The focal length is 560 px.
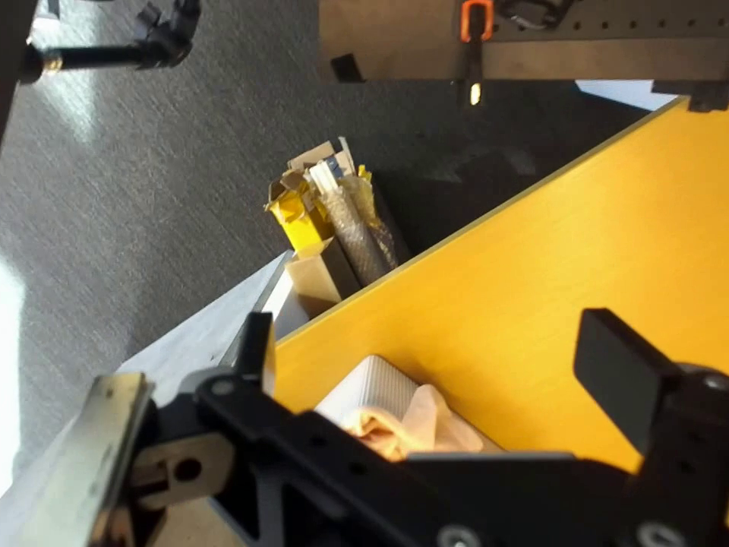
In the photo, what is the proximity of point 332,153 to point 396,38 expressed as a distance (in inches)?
29.75

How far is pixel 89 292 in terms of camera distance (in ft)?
5.899

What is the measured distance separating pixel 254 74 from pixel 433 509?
153.2 centimetres

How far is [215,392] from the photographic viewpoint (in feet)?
0.361

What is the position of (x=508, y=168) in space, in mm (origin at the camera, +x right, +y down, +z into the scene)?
(375, -276, 1489)

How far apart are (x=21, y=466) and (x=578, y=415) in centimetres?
221.5

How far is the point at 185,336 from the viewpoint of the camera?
1588 mm

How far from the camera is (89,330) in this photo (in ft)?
6.097

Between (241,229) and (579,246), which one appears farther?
(241,229)

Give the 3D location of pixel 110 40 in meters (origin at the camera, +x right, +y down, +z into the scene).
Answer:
(-0.683, -0.626, 1.458)

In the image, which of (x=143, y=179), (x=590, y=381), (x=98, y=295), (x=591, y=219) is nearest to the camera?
(x=590, y=381)

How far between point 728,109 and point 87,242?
1675mm

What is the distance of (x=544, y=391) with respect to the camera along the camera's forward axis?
0.842 meters

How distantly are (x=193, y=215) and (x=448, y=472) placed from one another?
165.3 cm

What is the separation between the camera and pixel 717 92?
60.8 centimetres

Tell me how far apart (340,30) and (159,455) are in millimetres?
569

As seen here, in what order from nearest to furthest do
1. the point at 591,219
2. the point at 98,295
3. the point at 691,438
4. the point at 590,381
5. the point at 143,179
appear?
1. the point at 691,438
2. the point at 590,381
3. the point at 591,219
4. the point at 143,179
5. the point at 98,295

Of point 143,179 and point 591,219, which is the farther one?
point 143,179

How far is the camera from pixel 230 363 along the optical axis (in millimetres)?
1040

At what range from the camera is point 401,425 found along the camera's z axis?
691 mm

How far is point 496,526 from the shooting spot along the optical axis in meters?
0.081

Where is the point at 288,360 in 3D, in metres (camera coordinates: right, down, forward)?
(-0.119, 0.137, 0.868)

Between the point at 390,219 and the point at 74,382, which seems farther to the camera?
the point at 74,382
